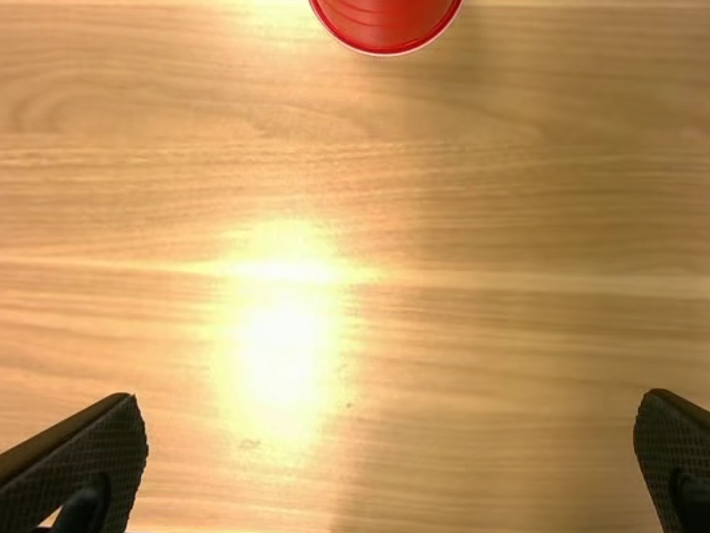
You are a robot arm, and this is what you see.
The spot at pixel (563,35) is how far from the camera, in m? Digits only. -> 0.290
distance camera the spot at pixel (705,148)
(Unit: m) Digits only. -> 0.288
distance from camera to the spot at pixel (152,132), in m? Digits only. -> 0.323
dist the spot at pixel (563,35) to the spot at pixel (39,255), in m? Digits only. -> 0.349
Need depth of the spot at pixel (479,162) from the camera. (Unit: m) Digits only. -> 0.304
